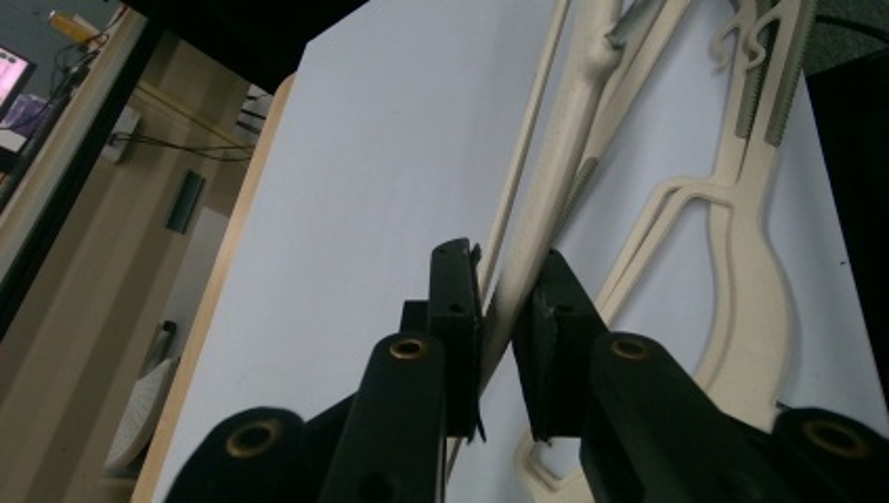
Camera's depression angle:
43°
